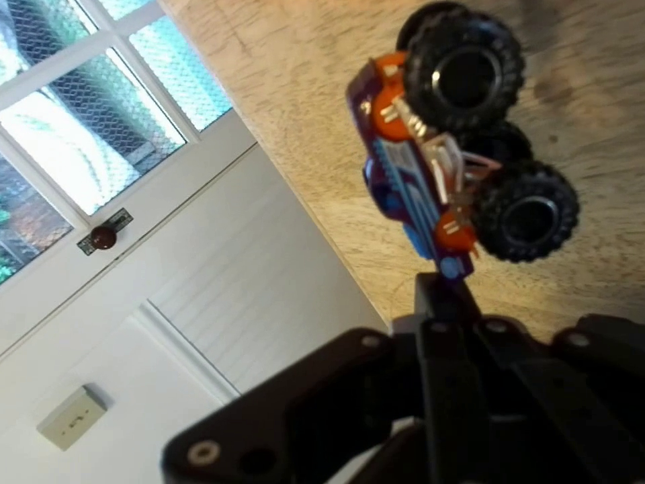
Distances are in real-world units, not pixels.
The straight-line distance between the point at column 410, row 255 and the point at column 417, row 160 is 0.165 m.
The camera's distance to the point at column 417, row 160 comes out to 0.129 m.
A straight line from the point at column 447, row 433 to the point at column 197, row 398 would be 1.260 m long.
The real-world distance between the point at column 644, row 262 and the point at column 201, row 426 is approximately 0.175 m.
